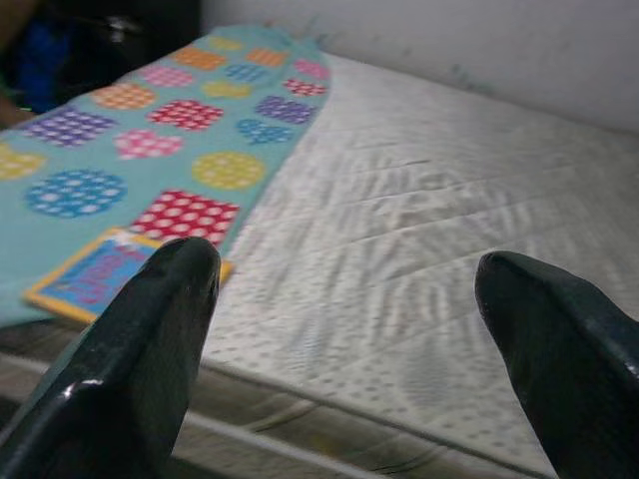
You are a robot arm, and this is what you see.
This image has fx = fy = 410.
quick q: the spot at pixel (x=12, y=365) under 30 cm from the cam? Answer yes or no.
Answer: No.
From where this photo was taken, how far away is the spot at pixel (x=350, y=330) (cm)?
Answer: 52.2
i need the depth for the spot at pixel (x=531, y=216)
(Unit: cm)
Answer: 84.6
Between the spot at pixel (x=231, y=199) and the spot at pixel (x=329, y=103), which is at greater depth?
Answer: spot at pixel (x=329, y=103)
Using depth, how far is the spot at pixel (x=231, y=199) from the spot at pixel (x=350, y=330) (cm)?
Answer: 31.6
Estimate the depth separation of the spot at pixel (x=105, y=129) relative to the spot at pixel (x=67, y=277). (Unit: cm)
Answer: 30.0
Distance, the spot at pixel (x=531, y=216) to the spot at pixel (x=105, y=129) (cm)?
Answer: 87.6
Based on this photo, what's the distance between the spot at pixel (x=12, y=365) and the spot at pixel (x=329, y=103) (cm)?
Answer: 91.0
